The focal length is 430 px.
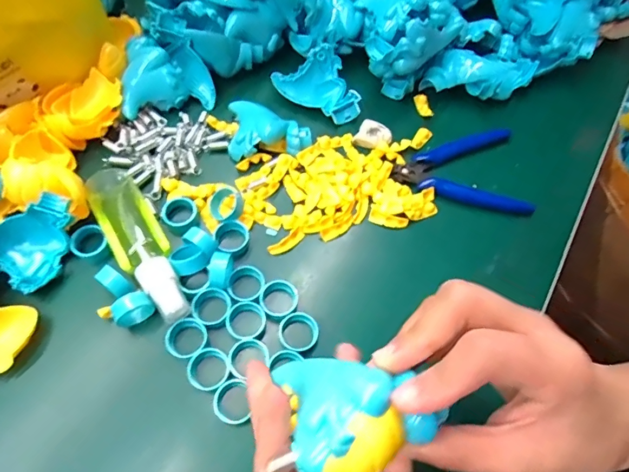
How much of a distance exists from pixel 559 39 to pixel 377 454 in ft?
1.34

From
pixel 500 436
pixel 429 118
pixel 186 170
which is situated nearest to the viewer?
pixel 500 436

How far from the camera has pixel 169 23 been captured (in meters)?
0.36

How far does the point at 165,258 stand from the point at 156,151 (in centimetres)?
10.5

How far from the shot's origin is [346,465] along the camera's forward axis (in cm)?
16.7

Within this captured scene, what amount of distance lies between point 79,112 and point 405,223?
277 mm

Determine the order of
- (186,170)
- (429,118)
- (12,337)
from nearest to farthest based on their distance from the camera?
(12,337) → (186,170) → (429,118)

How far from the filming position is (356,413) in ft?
0.55

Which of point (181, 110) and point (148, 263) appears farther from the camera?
point (181, 110)

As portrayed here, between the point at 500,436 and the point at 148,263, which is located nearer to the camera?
the point at 500,436

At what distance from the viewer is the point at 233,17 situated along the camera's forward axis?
0.37 metres

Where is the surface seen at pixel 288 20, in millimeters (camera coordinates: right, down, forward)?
(-23, -190, 376)

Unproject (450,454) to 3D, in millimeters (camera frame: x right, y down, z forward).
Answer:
(60, 97, 189)

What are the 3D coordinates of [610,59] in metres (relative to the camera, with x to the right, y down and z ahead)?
(0.295, -0.176, 0.425)

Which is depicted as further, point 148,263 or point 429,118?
point 429,118

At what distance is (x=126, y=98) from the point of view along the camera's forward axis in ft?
1.13

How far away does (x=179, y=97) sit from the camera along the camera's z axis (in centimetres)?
36.6

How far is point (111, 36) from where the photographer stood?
0.39m

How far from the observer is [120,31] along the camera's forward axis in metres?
0.39

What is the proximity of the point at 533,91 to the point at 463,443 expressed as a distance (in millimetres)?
347

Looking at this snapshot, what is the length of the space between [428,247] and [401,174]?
2.50 inches

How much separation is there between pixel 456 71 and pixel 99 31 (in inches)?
12.57

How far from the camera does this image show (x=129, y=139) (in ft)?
1.16
